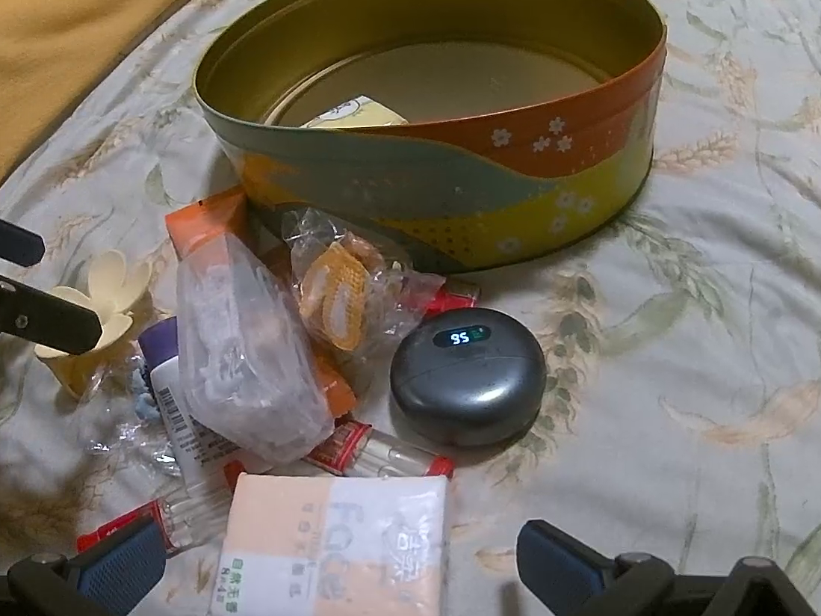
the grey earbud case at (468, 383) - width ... 59 millimeters
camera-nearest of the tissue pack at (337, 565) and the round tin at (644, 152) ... the tissue pack
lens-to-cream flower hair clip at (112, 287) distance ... 261 millimeters
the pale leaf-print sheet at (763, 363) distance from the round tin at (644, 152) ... 120 millimeters
